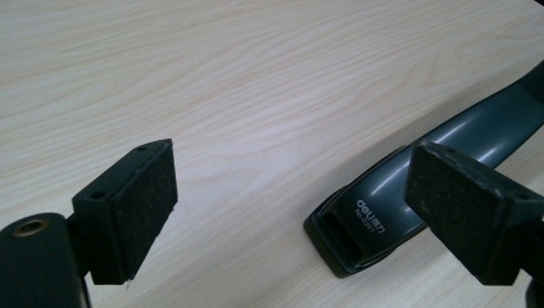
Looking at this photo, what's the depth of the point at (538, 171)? approximately 9.8 inches
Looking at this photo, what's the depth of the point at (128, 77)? approximately 9.6 inches
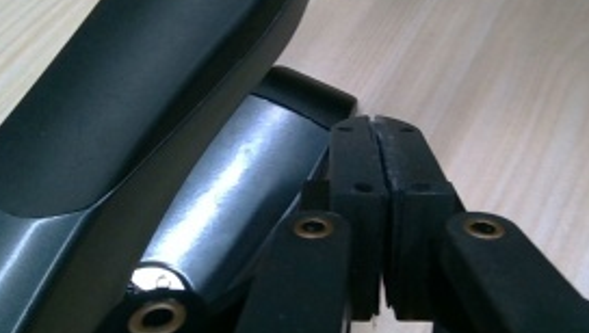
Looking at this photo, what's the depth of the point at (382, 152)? approximately 3.8 inches
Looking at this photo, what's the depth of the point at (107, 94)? approximately 3.7 inches
